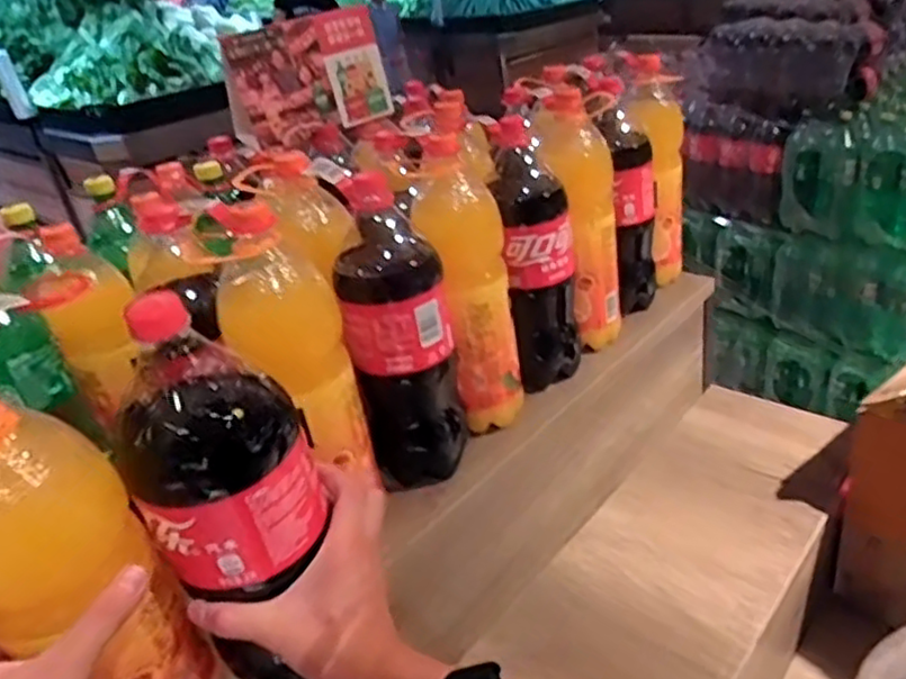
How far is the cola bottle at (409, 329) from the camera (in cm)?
74.7
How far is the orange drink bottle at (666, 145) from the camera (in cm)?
109.7
